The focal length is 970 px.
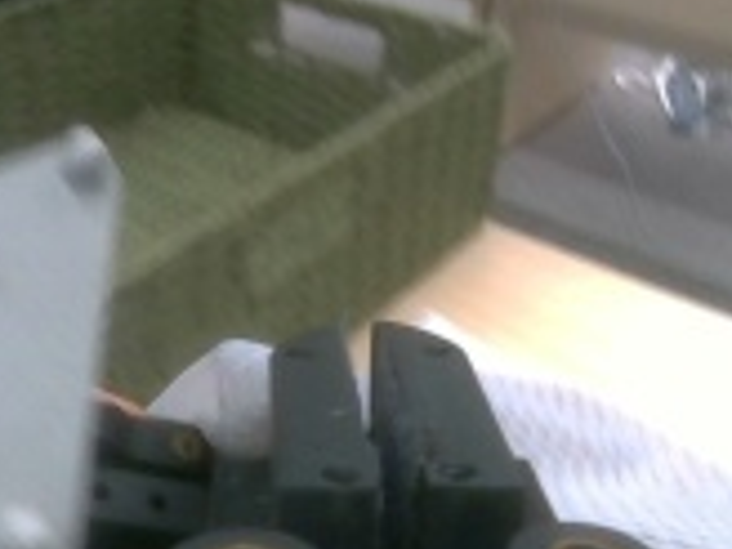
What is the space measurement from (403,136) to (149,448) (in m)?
0.336

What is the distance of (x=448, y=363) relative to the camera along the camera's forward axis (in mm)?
99

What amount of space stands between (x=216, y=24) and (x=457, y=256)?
0.240 metres

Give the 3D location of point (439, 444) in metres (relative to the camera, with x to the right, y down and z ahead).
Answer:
(0.006, 0.014, 0.082)

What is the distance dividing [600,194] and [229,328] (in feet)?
5.225

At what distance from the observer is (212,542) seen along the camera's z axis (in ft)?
0.235

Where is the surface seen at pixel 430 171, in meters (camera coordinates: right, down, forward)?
(0.032, -0.053, 0.517)

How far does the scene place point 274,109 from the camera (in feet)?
2.169

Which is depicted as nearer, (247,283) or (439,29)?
(247,283)

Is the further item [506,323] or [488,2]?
[488,2]

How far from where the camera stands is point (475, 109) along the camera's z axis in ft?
1.756

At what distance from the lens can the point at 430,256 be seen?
1.815ft

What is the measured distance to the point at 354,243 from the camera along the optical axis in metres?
0.478

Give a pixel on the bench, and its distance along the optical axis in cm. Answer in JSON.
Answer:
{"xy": [707, 408], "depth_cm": 48.6}

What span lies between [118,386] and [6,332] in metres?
0.280

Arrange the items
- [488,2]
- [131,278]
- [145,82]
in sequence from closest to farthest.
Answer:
[131,278] < [145,82] < [488,2]

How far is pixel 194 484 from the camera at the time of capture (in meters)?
0.166

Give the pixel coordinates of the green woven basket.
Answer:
(220, 185)

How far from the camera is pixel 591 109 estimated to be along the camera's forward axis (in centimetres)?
219.3
